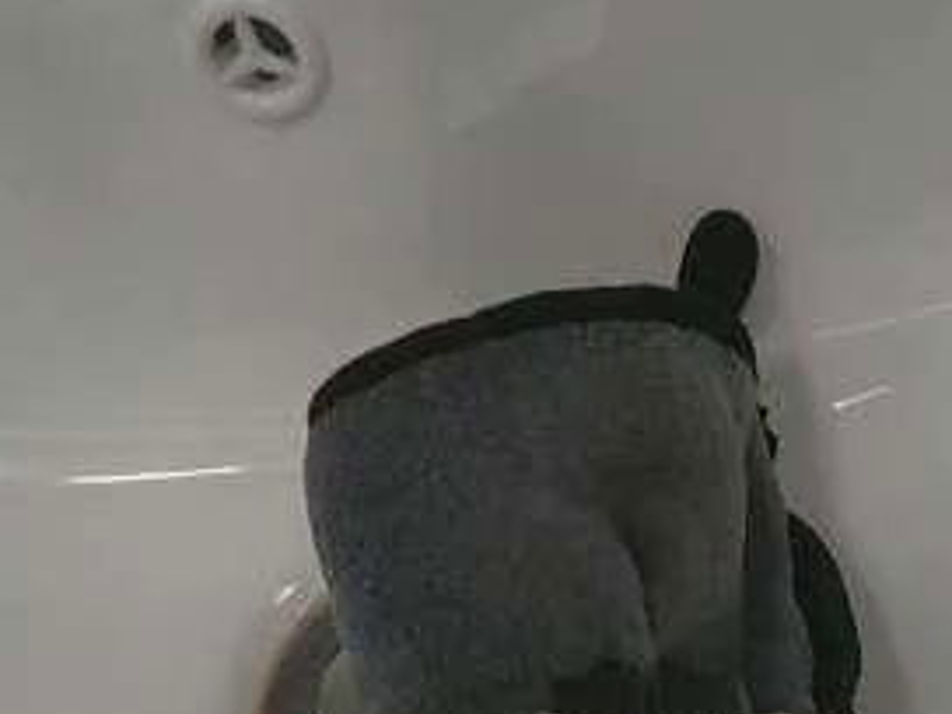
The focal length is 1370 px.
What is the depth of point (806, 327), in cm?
28.1
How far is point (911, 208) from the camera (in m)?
0.265
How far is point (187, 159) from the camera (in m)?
0.296
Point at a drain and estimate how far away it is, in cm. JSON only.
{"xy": [257, 50], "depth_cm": 27.7}
